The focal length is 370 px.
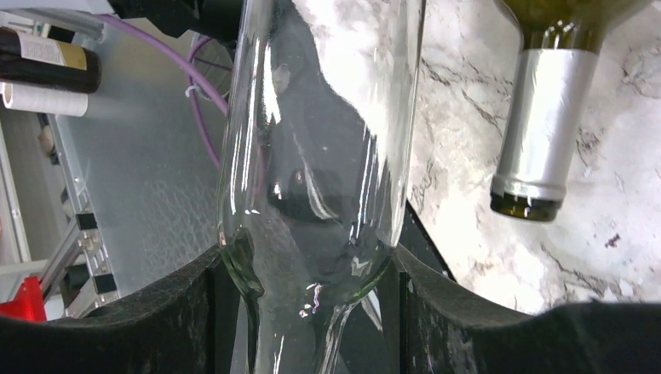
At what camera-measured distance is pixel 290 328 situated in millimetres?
111

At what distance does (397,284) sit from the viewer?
0.102 meters

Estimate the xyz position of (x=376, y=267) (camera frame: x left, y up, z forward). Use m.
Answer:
(-0.013, -0.023, 0.107)

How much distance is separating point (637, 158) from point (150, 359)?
244mm

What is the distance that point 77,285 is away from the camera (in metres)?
0.655

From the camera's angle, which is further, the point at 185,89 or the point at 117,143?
the point at 117,143

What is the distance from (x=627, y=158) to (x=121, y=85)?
61.0 cm

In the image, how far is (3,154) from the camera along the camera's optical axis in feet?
5.734

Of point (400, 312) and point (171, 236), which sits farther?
point (171, 236)

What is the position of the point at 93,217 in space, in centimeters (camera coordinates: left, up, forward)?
(40.8, -5.3, 62.4)

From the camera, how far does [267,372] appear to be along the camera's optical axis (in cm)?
11.4

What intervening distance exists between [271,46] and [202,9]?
26.1 cm

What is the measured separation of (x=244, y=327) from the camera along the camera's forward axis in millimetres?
377

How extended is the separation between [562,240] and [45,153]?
8.596 feet

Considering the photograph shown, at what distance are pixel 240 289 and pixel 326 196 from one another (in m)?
0.039

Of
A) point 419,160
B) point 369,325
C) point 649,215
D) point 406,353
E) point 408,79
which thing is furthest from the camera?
point 369,325

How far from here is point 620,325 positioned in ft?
0.109

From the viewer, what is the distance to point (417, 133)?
0.902 feet

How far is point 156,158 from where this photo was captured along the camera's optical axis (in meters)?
0.498

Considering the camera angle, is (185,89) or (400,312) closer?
(400,312)

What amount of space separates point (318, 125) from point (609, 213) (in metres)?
0.195

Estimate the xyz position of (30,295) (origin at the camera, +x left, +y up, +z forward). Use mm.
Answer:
(593, -213, 710)

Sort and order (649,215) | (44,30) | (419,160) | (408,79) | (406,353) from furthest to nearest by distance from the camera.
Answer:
1. (44,30)
2. (419,160)
3. (649,215)
4. (408,79)
5. (406,353)
